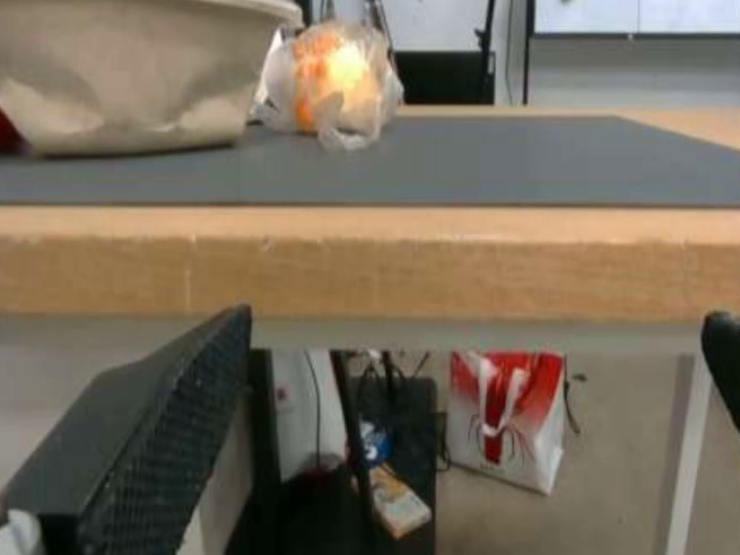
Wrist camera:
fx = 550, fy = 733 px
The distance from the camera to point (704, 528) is 118 centimeters.
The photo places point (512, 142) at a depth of 33 centimeters.
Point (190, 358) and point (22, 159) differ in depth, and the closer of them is point (190, 358).
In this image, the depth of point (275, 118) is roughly 43 centimeters.
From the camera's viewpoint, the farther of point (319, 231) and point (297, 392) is point (297, 392).
